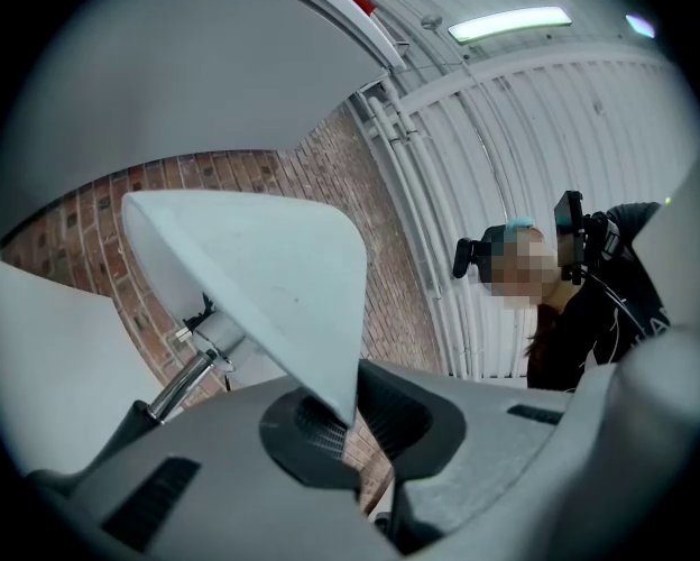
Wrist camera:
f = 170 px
### Please report the distance between the lens and the surface at x=264, y=158. Use inches.
23.5 inches

### nearer the camera? the surface at x=368, y=316 or the surface at x=448, y=349
the surface at x=368, y=316

### Does the surface at x=398, y=265 sit beyond the 100 inches mark from the camera? Write 1 for yes and 0 for no.
0

### Where along the depth axis is the surface at x=250, y=148, counting from the camera in inches?
19.1 inches

### Give the depth of the surface at x=434, y=332 relative to the camera. Use inches.
72.7 inches

### For this image, determine the depth of the surface at x=346, y=196. Use inches.
38.4 inches

### Please estimate how far the surface at x=434, y=332 lies from the surface at x=346, y=196. Use inches.
69.4 inches

